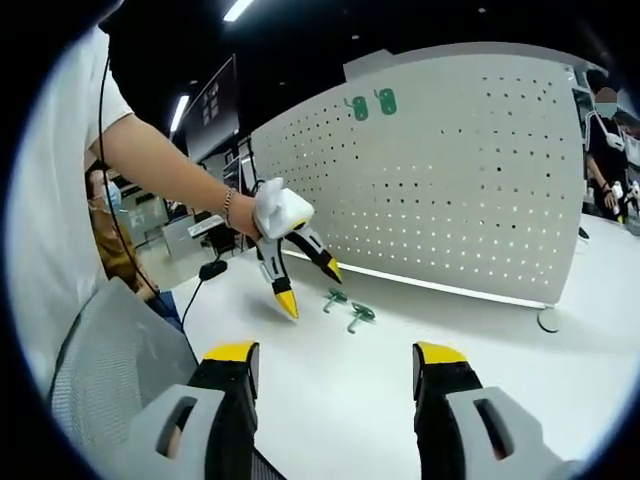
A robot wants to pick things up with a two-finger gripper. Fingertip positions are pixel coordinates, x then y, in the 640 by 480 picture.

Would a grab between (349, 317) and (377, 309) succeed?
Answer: Yes

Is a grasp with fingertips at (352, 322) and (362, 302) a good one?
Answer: Yes

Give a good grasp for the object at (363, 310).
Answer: [[348, 320], [377, 307]]

